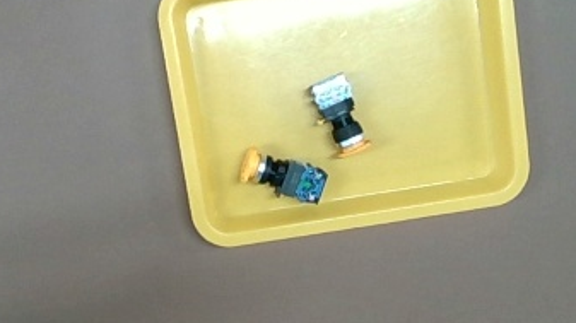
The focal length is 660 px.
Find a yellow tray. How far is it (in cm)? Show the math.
Pixel: (423, 28)
Endpoints: (175, 116), (518, 62)
Span in pixels = √((518 - 175)² + (116 - 62)²) = 347 px
Real span ≈ 33.4 cm
Distance = focal length × real span / span in pixels = 660 × 33.4 / 347 = 63.5 cm
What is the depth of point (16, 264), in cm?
69.6
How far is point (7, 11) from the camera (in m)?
0.659
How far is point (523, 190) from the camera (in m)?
0.667
